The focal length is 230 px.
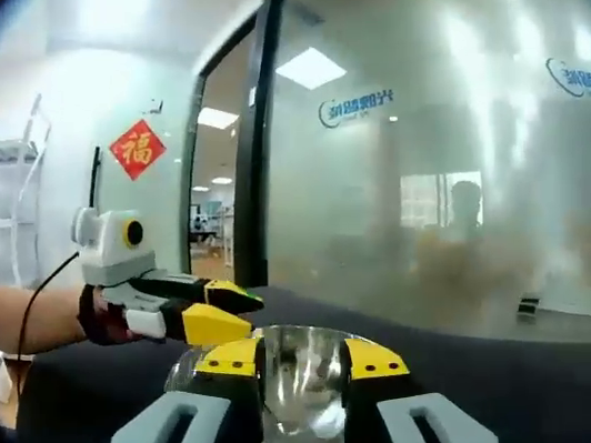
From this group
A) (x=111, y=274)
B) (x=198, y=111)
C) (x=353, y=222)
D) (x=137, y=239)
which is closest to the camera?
(x=111, y=274)

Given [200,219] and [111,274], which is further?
[200,219]

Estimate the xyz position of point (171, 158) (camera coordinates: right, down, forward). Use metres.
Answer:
(-0.920, -0.476, 1.530)

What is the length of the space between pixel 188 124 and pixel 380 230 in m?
1.68

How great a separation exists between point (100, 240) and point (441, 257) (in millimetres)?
552

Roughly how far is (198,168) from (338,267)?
4.720ft

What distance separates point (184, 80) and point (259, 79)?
3.859ft

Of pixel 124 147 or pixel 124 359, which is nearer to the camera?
pixel 124 359

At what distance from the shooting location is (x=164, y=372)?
245mm

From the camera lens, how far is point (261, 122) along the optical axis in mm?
863

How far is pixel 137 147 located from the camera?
137.5cm

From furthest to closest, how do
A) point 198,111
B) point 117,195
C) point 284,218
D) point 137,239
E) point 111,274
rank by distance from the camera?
point 198,111 > point 117,195 > point 284,218 > point 137,239 > point 111,274

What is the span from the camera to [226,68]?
1.42 metres

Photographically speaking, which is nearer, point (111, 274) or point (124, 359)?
point (111, 274)

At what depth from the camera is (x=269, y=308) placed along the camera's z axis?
57.8 centimetres

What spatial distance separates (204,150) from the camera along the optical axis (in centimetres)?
167.0

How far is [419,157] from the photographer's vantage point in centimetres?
45.3

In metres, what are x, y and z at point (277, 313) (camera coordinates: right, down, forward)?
(-0.046, 0.225, 0.542)

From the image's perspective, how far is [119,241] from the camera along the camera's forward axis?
160 mm

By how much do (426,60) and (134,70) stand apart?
2014mm

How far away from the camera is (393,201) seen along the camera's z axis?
50.5 cm

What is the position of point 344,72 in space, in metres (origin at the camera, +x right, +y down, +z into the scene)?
(0.142, -0.441, 0.582)

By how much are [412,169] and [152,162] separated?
1.66 m
